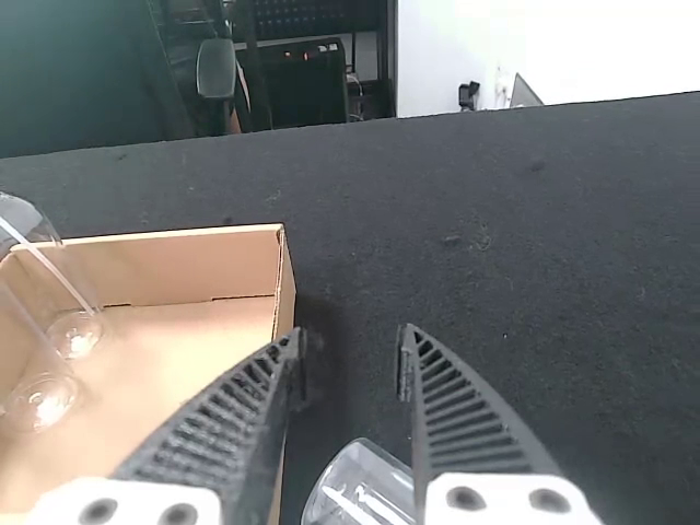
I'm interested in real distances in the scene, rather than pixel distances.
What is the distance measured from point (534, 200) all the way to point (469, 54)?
4.378 ft

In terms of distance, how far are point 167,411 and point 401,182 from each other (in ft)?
0.74

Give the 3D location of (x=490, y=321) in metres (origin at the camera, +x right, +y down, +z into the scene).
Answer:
(0.079, 0.034, 0.268)

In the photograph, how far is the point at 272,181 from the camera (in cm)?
39.0

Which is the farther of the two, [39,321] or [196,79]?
[196,79]

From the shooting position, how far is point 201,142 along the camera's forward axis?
44.7 centimetres

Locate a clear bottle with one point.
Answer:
(352, 490)

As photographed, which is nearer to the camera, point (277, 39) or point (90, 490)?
point (90, 490)

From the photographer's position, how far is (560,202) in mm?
335

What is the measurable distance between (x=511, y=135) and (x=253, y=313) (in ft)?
0.85

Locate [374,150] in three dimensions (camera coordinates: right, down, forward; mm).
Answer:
(26, -88, 409)

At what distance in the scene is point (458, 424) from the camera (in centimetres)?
10.1

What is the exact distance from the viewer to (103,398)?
254mm

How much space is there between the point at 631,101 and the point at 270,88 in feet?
4.28

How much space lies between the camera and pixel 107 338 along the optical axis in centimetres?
28.3

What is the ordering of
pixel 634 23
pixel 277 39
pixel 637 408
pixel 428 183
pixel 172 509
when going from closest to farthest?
pixel 172 509 < pixel 637 408 < pixel 428 183 < pixel 634 23 < pixel 277 39

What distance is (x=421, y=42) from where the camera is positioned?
5.377ft

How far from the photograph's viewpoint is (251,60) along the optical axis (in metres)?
1.46
